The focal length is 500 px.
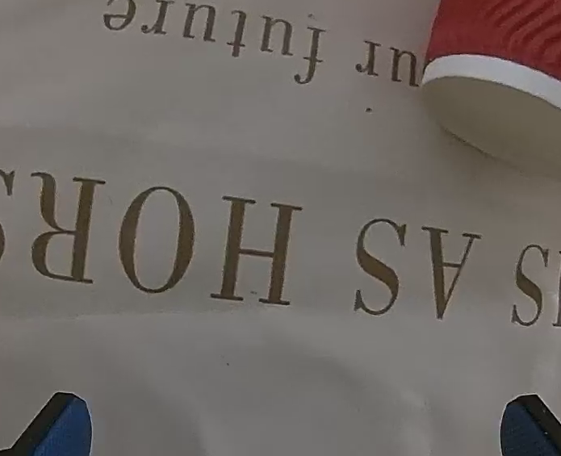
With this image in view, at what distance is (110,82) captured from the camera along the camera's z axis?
131 millimetres

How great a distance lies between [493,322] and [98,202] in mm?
131

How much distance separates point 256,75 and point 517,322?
0.393ft

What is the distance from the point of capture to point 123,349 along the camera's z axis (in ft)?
0.427

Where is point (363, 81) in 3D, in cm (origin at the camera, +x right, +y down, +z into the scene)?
(2.5, -4.5, 14.7)

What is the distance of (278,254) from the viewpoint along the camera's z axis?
0.461 ft

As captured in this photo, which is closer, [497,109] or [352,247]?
[497,109]

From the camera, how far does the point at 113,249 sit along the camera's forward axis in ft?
0.428

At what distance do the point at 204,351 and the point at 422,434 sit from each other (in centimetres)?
7.7

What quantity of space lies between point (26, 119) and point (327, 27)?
0.093 metres

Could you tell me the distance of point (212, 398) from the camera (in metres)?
0.135

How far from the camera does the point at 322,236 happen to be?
143 mm

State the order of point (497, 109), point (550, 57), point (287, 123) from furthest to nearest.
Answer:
point (287, 123), point (497, 109), point (550, 57)

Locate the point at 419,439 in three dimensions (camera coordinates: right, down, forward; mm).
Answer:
(46, 70, 150)

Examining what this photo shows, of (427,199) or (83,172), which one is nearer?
(83,172)

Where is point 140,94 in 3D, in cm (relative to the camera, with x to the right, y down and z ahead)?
(-3.9, -3.8, 13.3)

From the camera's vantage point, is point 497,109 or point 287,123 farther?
point 287,123

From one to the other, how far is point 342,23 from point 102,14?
7.3 cm

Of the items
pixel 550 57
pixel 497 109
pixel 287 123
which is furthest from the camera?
pixel 287 123

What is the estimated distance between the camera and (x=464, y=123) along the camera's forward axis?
0.139m

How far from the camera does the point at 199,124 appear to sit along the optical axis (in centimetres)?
13.6

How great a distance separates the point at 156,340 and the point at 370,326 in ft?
0.207

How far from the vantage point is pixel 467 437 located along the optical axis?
15.4cm
